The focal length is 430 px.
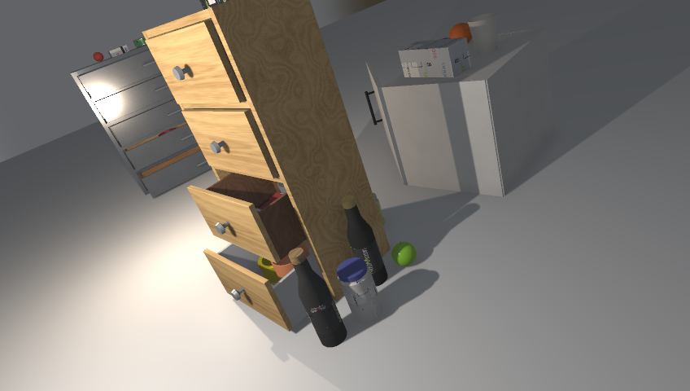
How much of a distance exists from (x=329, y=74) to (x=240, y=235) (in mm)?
400

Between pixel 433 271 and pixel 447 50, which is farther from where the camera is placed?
pixel 447 50

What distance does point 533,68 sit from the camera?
119.9 cm

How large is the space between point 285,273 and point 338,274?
16.8cm

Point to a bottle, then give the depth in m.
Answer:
(317, 301), 0.833 m

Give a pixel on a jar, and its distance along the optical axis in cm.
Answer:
[360, 289], 87.2 cm

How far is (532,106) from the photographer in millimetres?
1226

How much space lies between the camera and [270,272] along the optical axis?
3.606 ft

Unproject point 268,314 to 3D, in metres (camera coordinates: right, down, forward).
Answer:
(-0.177, 0.273, 0.986)

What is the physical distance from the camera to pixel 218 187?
1071 millimetres

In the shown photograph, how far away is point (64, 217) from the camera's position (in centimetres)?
217.7

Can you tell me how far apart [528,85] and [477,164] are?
0.271m

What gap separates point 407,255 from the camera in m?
1.007

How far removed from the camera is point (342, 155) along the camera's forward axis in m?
0.949

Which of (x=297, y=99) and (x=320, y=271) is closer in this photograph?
(x=297, y=99)

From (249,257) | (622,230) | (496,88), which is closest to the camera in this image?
(622,230)

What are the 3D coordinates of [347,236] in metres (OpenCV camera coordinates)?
(0.006, 0.093, 0.966)

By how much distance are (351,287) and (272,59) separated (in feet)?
1.537

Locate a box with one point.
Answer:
(435, 58)

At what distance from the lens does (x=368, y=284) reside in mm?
879
